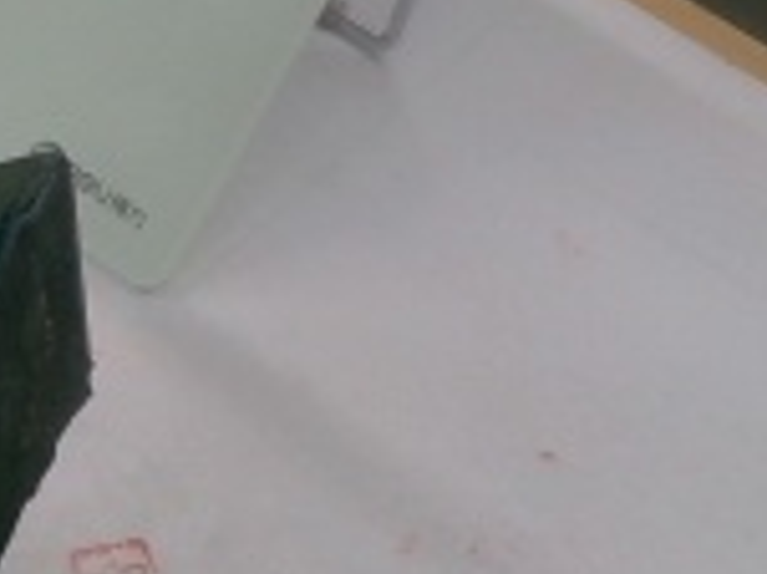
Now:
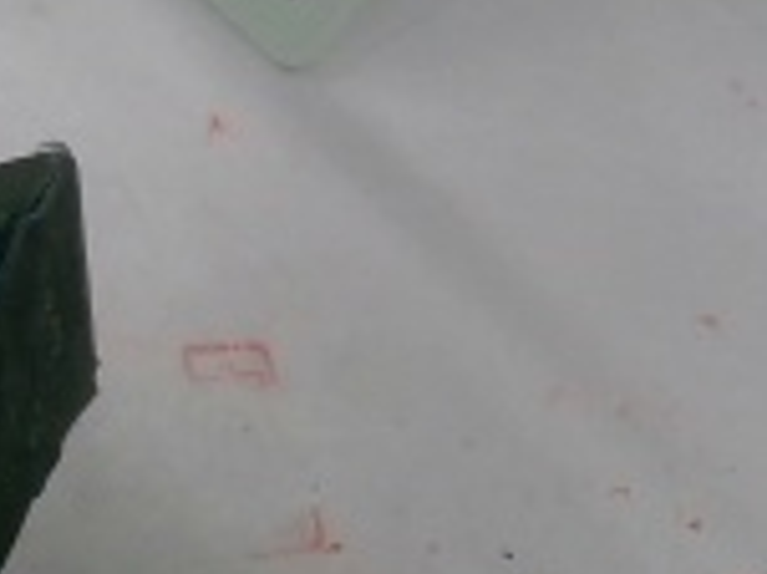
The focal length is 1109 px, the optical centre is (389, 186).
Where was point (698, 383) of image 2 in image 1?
[541, 513]
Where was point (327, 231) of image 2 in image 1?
[193, 429]
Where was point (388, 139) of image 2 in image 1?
[243, 338]
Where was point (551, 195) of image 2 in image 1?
[395, 364]
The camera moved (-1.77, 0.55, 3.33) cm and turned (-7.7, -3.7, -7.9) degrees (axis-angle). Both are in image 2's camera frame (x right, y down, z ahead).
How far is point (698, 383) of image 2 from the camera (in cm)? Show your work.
Same point in image 1: (541, 513)
Lens distortion: small
Without the rotation = (541, 513) rotated by (7.7, 3.7, 7.9) degrees = (573, 381)
Parallax in x = 573 − 698 = -125 px
Pixels from centre = 573 − 389 = 184 px
Depth = (focal length × move right − pixels from centre × move ahead) ÷ parallax = (1109 × (-1.77) − 184 × 3.33) ÷ (-125) = (-1962.93 − 612.72) ÷ (-125) = -2575.65 ÷ (-125) = 20.6 cm
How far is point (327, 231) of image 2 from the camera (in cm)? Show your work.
Same point in image 1: (193, 429)
Lens distortion: small
Without the rotation = (193, 429) rotated by (7.7, 3.7, 7.9) degrees = (248, 252)
Parallax in x = 248 − 327 = -79 px
Pixels from centre = 248 − 389 = -141 px
Depth = (focal length × move right − pixels from centre × move ahead) ÷ parallax = (1109 × (-1.77) − (-141) × 3.33) ÷ (-79) = (-1962.93 − (-469.53)) ÷ (-79) = -1493.4 ÷ (-79) = 18.9 cm
